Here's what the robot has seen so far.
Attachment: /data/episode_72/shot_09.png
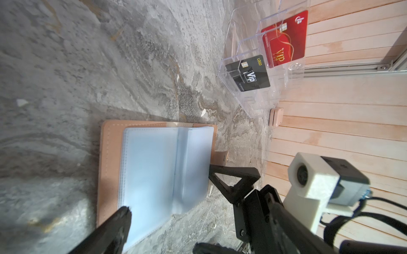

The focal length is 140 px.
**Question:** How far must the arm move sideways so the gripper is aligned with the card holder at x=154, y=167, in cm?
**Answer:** 4.2 centimetres left

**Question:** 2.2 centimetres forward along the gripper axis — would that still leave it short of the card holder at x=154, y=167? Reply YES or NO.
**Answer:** YES

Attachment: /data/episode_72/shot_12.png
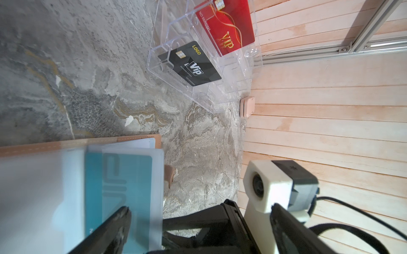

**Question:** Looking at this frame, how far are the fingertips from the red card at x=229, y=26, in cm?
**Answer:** Around 19.3 centimetres

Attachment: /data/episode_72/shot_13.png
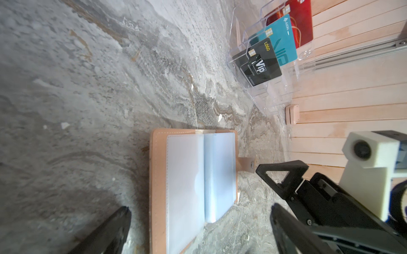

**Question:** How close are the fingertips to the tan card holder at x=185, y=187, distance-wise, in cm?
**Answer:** Around 3.4 centimetres

